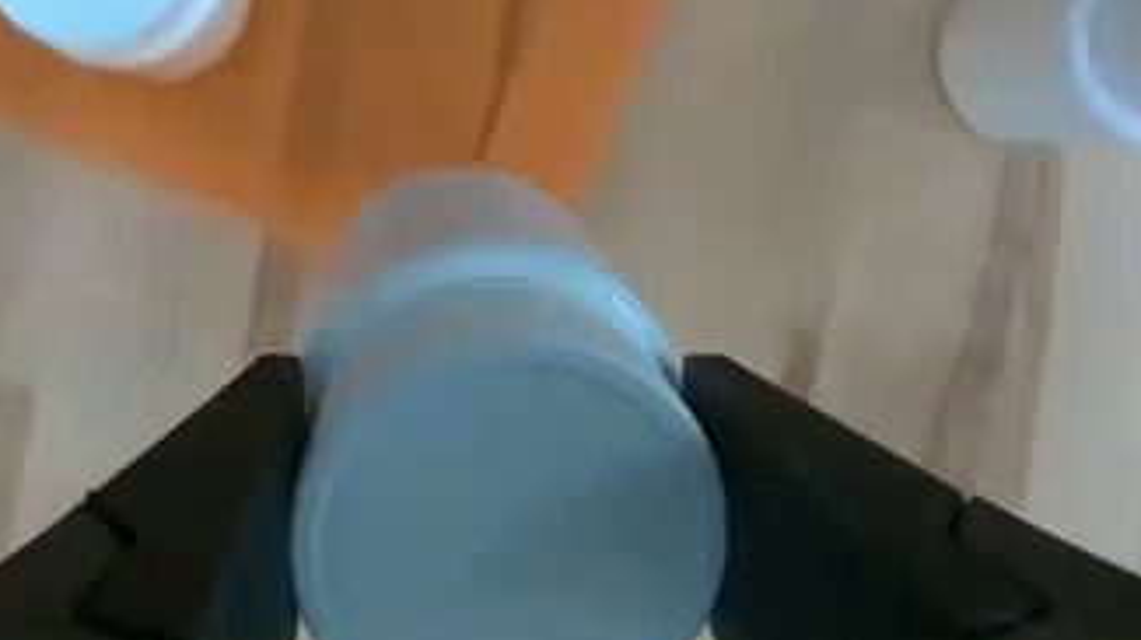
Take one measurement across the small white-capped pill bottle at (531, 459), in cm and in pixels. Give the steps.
Physical size ≈ 3.3 cm
Endpoints: (311, 446), (719, 471)
Size in pixels = √((719 - 311)² + (471 - 446)²) = 409 px
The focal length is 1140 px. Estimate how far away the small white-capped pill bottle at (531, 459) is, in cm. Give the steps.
Depth = focal length × physical size / size in pixels = 1140 × 3.3 / 409 = 9.2 cm
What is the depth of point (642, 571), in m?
0.093
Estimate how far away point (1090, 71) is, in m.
0.212
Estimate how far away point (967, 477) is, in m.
0.271
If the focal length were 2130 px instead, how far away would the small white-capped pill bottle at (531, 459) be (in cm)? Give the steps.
Depth = focal length × physical size / size in pixels = 2130 × 3.3 / 409 = 17.2 cm
